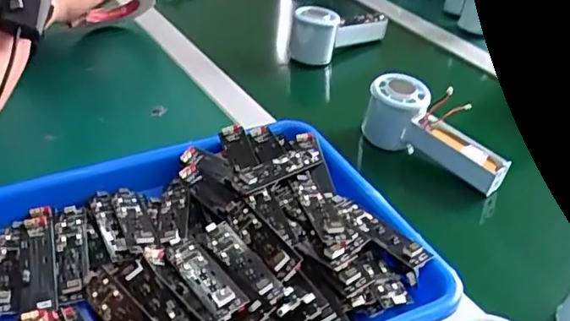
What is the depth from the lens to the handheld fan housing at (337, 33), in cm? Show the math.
Edges: (291, 25), (384, 35)
True size across the view ≈ 12.7 cm
Size in pixels = √((384 − 291)² + (35 − 25)²) = 94 px
Focal length ≈ 570 px
Distance from the camera = focal length × true size / size in pixels = 570 × 12.7 / 94 = 77.0 cm
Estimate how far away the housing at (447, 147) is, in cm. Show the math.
Edges: (368, 100), (511, 165)
True size across the view ≈ 15.4 cm
Size in pixels = √((511 − 368)² + (165 − 100)²) = 157 px
Distance from the camera = focal length × true size / size in pixels = 570 × 15.4 / 157 = 55.9 cm
